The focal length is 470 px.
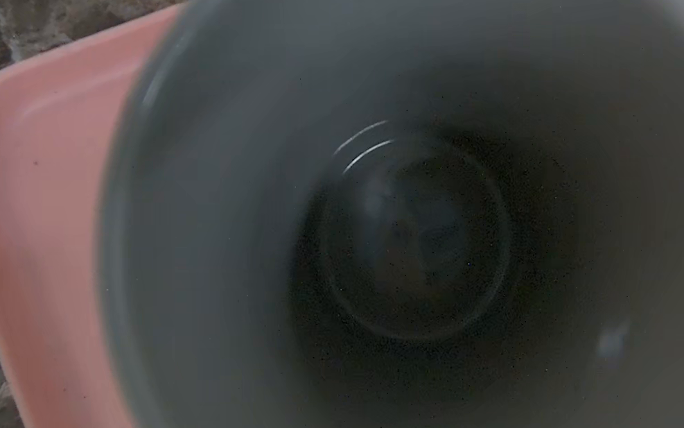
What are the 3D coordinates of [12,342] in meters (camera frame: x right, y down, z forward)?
(-0.100, 0.038, 0.169)

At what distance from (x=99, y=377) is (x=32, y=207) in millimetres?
57

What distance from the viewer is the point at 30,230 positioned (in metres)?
0.18

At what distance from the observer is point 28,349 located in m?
0.17

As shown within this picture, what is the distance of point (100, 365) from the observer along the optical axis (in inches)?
6.88

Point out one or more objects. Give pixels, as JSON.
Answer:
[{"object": "grey mug", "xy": [439, 249]}]

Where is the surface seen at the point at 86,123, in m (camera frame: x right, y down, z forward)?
(-0.082, -0.028, 0.177)

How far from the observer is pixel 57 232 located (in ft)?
0.58

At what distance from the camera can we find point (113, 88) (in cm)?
17.5

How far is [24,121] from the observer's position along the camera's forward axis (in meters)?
0.18

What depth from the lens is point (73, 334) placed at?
17.6cm

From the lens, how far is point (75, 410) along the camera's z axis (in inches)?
6.86
